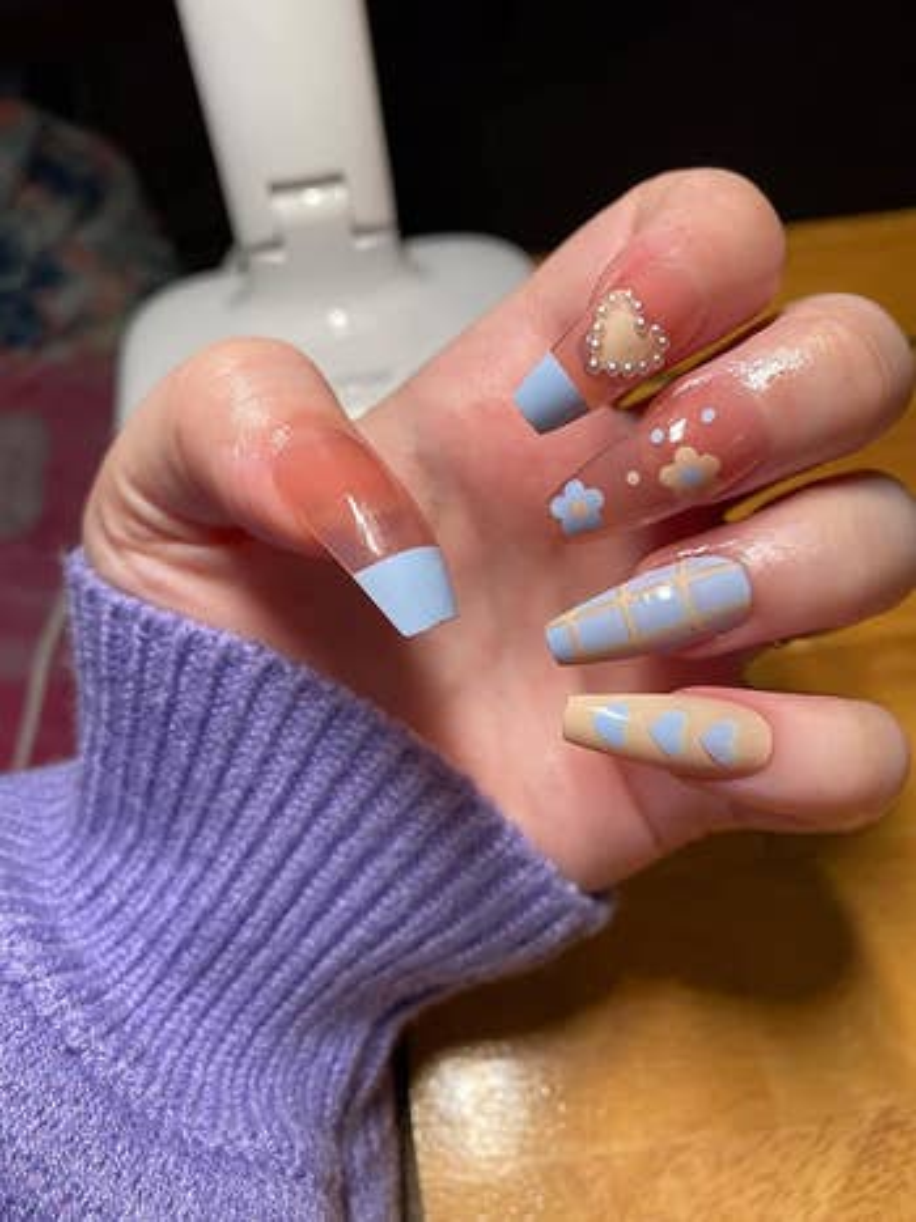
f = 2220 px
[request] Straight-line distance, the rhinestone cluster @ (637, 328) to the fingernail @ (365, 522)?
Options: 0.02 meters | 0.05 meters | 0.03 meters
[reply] 0.03 meters
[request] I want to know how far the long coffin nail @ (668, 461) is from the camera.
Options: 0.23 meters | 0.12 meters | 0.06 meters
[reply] 0.23 meters
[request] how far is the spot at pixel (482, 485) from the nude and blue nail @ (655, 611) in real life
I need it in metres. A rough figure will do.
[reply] 0.04 meters
